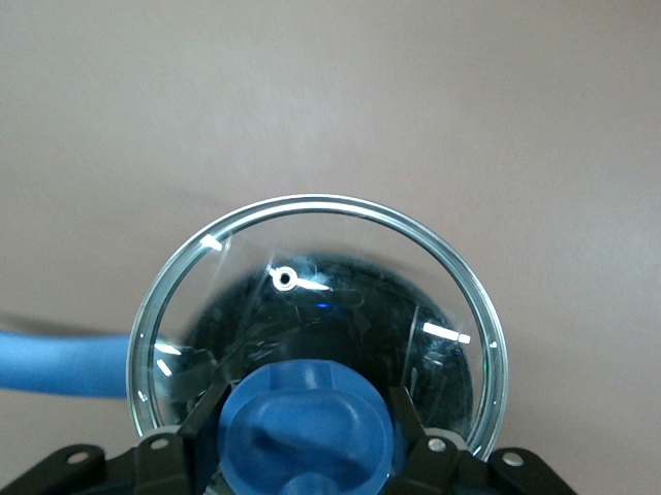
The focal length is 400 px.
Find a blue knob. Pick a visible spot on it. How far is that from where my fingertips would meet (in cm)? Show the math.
Where the fingertips would meet: pixel (308, 403), depth ~ 16.4 cm
Blue knob: pixel (310, 438), depth ~ 13.2 cm
Forward = object depth - fingertip depth = 13.2 - 16.4 = -3.2 cm
Right of the fingertips ~ 0.3 cm
Down from the fingertips ~ 0.0 cm
Total distance = sqrt(forward**2 + right**2 + down**2) = sqrt((-3.2)**2 + 0.3**2 + 0.0**2) = 3.2 cm
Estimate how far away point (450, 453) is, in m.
0.109
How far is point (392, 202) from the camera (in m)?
0.300
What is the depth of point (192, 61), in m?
0.288
